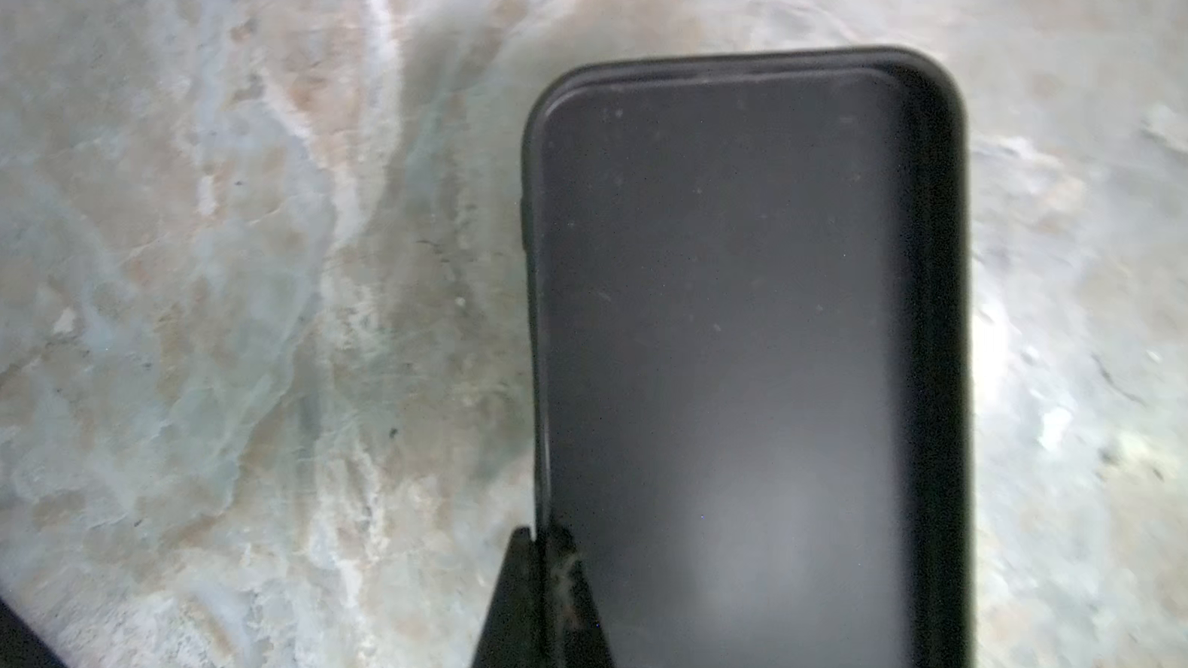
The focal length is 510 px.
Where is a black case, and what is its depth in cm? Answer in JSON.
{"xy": [743, 207], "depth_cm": 9.4}
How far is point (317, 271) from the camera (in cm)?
14.2
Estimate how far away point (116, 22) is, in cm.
14.0
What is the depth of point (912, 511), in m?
0.10
